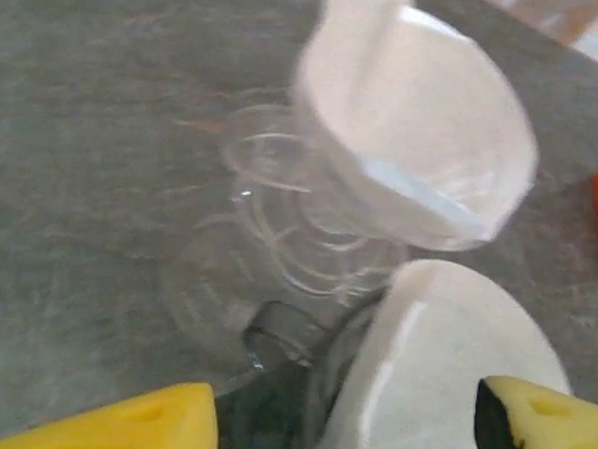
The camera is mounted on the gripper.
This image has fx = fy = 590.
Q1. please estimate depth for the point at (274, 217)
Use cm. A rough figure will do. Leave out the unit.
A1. 28

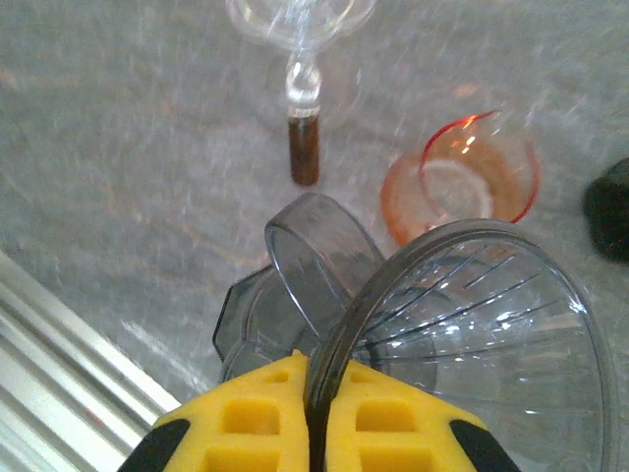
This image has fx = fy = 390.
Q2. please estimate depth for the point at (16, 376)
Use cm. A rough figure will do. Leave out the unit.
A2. 31

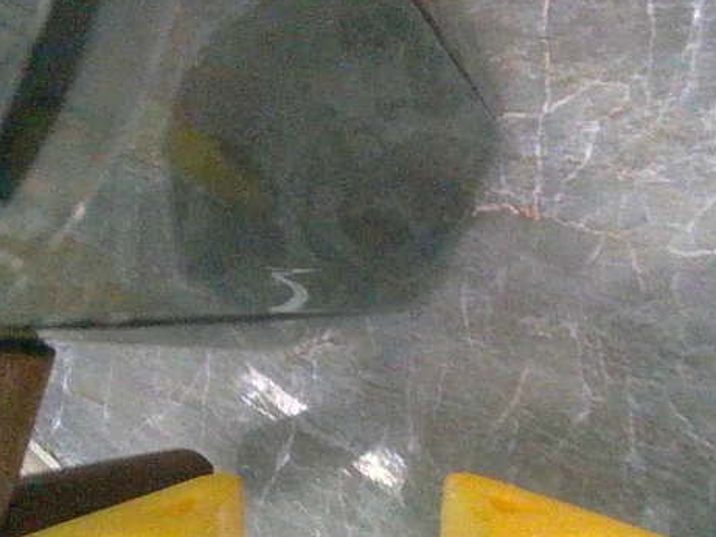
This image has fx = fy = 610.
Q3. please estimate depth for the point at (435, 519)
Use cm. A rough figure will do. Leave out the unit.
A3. 12

